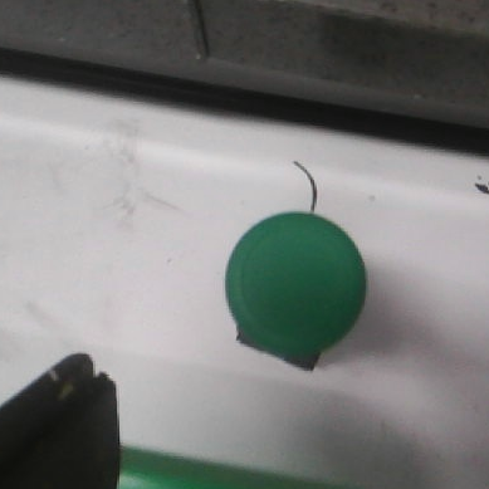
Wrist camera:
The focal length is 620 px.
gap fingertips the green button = 2 inches
